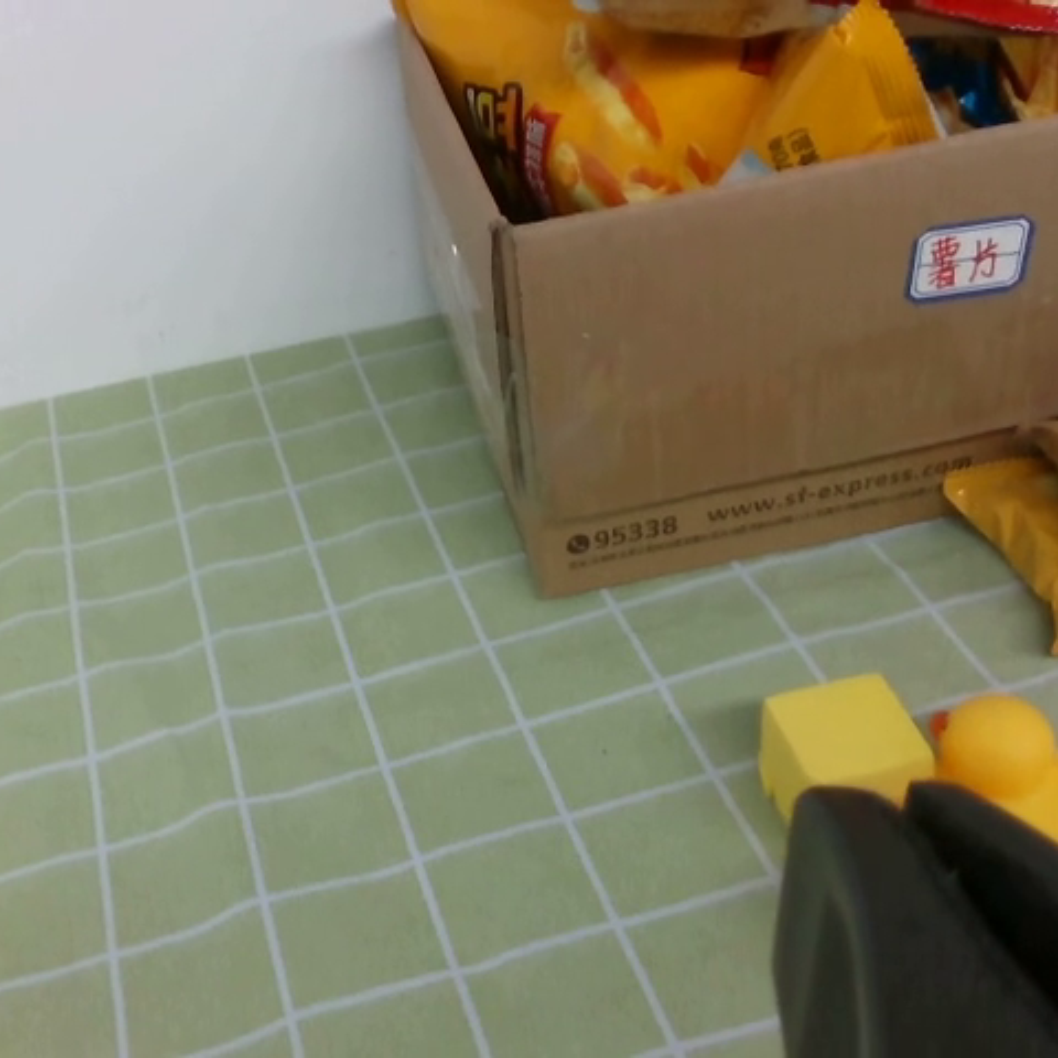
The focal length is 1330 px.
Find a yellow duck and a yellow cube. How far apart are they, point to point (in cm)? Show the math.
Yellow duck: at (999, 750), depth: about 37.7 cm
Yellow cube: at (843, 732), depth: about 39.6 cm
Offset across the image: about 3.7 cm
Depth offset = 39.6 - 37.7 = 1.9 cm
Straight-line distance = sqrt(offset across the image^2 + depth offset^2) = sqrt(3.7^2 + 1.9^2) = 4.2 cm
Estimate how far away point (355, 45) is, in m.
0.60
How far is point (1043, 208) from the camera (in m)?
0.42
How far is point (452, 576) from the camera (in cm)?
53.8
